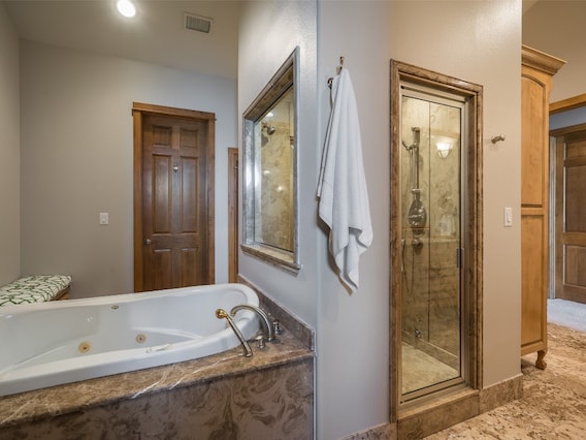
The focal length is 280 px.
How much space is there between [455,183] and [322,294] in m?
1.14

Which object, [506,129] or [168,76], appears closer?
[506,129]

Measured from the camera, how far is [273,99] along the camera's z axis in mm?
1810

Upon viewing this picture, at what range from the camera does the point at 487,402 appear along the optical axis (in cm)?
168

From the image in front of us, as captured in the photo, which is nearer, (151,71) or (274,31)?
(274,31)

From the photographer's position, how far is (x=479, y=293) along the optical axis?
5.36 ft

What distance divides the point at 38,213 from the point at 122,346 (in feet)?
5.48

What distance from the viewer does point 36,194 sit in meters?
2.47

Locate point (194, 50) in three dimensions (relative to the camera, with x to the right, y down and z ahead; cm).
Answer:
(-96, -165, 271)

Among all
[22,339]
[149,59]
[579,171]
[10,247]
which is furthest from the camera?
[579,171]

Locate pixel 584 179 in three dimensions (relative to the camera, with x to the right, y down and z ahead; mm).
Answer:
(3731, -522, 3774)

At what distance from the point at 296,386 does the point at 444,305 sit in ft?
3.92

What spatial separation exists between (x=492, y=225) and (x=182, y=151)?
2.94 m

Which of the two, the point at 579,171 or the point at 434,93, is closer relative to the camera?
the point at 434,93

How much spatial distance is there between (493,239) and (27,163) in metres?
3.68

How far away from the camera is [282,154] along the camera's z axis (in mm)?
1924

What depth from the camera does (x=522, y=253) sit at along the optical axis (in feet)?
6.60

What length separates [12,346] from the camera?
1.48 m

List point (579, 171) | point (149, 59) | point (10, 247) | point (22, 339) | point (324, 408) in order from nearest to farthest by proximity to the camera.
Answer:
point (324, 408), point (22, 339), point (10, 247), point (149, 59), point (579, 171)

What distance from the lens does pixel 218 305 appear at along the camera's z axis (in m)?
1.94

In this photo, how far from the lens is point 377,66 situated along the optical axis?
1330mm

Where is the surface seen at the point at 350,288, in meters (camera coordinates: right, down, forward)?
(0.25, 0.31, 1.28)

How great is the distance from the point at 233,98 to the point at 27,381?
309 cm
